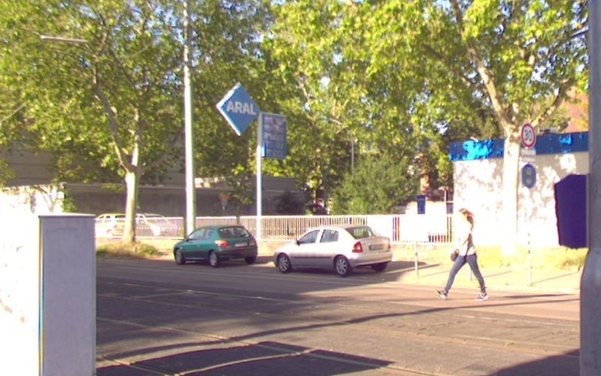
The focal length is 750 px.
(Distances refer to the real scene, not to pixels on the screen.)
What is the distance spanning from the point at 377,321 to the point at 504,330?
175 centimetres

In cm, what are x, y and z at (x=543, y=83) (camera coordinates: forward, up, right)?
(2163, 305, 724)

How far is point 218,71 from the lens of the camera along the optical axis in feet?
131

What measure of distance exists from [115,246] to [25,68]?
10.9m

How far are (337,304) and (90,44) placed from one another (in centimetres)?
2301

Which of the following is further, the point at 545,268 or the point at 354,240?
the point at 354,240

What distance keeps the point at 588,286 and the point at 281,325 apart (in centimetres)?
936

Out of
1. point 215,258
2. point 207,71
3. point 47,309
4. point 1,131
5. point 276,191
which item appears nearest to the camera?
point 47,309

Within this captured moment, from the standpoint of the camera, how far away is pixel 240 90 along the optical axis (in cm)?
3158

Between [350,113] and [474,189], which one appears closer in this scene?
[474,189]

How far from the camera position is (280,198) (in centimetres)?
5830

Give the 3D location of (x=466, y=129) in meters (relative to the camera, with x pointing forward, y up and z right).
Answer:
(59.54, 4.58, 13.47)

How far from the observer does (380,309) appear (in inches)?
453

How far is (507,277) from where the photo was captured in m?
18.8

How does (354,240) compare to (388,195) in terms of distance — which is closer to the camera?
(354,240)

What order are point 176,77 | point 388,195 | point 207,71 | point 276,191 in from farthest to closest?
point 276,191
point 176,77
point 207,71
point 388,195

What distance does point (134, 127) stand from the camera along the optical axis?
3885cm

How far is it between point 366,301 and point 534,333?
4445 millimetres

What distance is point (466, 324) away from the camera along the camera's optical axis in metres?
9.50

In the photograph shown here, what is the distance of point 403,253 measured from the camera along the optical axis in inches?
983

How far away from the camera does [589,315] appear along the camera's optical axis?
34.4 ft

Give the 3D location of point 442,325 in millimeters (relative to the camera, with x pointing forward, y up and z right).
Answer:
(9408, -1709, 1824)

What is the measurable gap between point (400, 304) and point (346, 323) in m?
2.62
